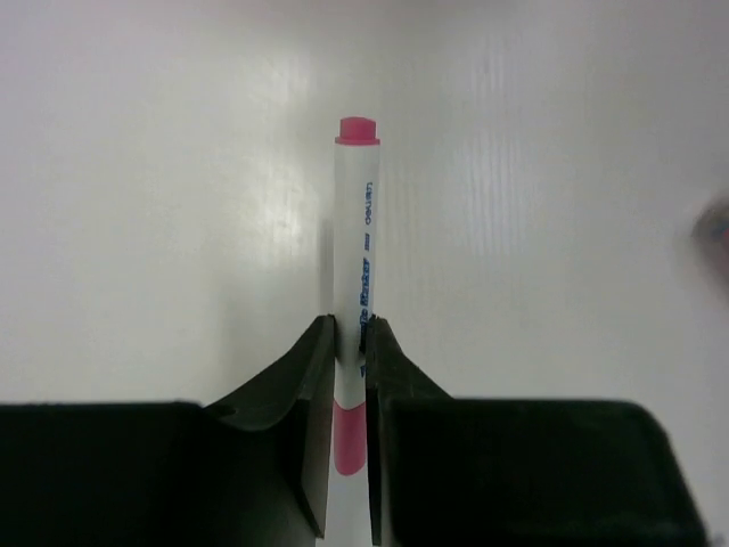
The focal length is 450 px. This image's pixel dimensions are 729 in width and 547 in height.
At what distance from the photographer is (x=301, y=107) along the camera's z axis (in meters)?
0.220

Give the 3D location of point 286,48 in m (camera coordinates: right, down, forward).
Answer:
(-0.041, -0.112, 0.219)

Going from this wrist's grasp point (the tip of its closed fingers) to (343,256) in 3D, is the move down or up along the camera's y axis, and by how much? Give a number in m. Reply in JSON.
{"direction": "up", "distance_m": 0.024}

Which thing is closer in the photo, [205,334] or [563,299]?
[205,334]

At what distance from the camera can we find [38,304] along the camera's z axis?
7.84 inches

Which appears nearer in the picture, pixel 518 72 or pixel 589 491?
pixel 589 491

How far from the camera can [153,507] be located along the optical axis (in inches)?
1.29

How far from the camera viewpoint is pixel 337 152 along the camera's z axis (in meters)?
0.124

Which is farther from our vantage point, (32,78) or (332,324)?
(32,78)

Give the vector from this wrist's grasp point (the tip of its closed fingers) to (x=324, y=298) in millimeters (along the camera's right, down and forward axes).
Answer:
(-15, -7, 72)

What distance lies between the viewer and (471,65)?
236mm

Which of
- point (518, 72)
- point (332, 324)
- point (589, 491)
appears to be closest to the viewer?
point (589, 491)

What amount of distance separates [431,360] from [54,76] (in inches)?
8.78

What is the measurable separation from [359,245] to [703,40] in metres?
0.272

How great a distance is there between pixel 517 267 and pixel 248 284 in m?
0.140

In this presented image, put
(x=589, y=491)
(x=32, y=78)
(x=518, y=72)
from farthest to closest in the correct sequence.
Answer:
(x=518, y=72) > (x=32, y=78) > (x=589, y=491)

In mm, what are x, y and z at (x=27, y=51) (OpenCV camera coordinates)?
(-154, -100, 200)

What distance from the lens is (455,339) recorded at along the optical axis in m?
0.233

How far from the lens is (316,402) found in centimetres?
9.5

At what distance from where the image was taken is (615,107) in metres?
0.251

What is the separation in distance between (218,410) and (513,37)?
0.248 m

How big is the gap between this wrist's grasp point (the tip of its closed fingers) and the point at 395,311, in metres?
0.080

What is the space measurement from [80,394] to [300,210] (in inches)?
5.20

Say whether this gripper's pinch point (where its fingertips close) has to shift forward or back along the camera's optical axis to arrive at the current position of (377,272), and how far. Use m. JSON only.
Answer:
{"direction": "forward", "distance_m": 0.075}

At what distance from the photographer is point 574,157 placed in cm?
24.6

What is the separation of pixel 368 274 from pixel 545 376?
0.501 feet

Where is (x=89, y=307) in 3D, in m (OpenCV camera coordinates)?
(-0.128, 0.015, 0.203)
